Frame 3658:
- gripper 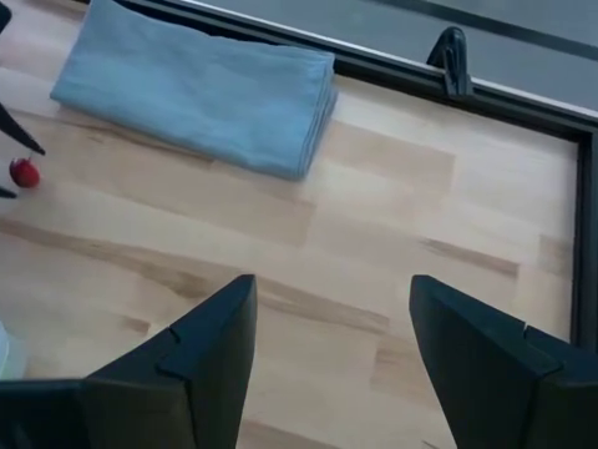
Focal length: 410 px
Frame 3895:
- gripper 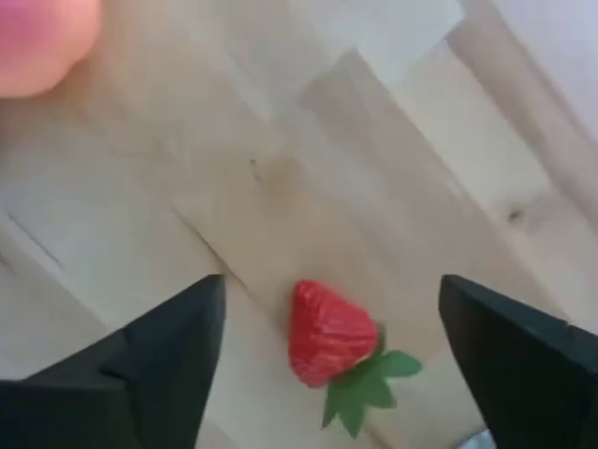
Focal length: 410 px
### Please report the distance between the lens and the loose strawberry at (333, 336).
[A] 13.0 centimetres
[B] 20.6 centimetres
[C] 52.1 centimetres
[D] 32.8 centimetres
[A]

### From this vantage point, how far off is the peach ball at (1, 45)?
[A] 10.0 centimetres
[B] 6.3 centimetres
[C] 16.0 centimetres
[A]

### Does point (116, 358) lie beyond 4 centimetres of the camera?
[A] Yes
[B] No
[A]

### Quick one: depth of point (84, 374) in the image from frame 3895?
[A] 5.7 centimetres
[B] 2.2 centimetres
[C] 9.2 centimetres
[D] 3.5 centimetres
[A]

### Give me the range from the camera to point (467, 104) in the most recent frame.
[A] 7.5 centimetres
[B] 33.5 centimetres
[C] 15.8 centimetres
[C]

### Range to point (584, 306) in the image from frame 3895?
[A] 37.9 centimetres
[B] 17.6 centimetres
[B]

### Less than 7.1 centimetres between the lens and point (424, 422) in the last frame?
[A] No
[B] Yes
[A]

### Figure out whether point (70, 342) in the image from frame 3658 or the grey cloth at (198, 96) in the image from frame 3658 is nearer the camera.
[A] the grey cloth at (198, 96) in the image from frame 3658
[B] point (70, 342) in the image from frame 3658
[B]

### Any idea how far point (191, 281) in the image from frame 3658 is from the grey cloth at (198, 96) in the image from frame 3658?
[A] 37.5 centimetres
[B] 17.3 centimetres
[B]

